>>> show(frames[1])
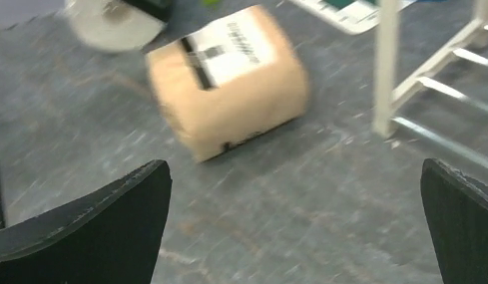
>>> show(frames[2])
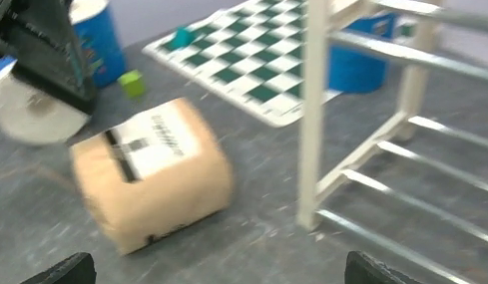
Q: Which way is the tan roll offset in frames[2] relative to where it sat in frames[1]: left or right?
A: left
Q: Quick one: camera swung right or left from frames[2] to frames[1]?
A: left
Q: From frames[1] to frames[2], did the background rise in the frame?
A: no
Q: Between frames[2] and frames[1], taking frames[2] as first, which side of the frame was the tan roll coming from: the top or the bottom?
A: the bottom
